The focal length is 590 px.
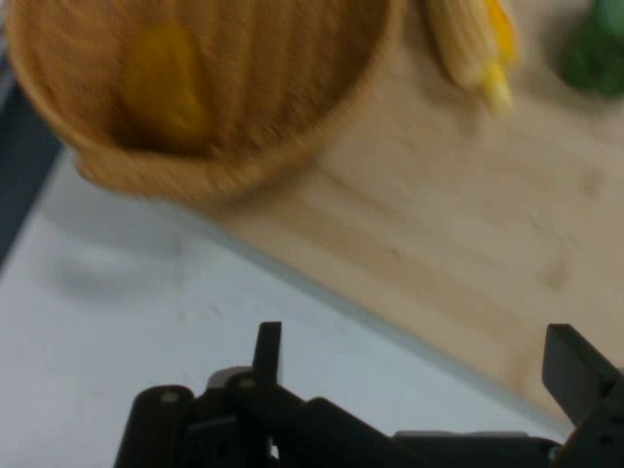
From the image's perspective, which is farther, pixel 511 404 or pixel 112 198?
pixel 112 198

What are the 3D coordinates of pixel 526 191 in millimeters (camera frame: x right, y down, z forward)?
(151, -30, 421)

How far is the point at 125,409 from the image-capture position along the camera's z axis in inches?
15.60

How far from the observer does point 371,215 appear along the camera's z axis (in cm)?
42.2

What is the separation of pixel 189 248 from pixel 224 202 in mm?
42

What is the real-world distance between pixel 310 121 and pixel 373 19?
8.1 cm

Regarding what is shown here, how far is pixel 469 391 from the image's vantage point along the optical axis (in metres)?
0.386

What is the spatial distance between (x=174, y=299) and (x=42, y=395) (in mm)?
107

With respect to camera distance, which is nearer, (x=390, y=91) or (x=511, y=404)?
(x=511, y=404)

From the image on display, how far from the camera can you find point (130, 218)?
0.433 meters

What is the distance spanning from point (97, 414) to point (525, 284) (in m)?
0.300

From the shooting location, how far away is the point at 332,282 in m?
0.411

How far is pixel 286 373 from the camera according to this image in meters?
0.395

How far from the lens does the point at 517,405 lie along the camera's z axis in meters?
0.382

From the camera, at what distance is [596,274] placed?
402mm

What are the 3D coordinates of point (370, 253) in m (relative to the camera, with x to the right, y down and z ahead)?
(0.041, 0.015, 0.415)

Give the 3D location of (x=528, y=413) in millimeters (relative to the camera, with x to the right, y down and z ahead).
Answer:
(138, 115, 380)

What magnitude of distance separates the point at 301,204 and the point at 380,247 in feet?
0.214

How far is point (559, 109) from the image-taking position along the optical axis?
1.428 feet

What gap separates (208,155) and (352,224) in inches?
4.47
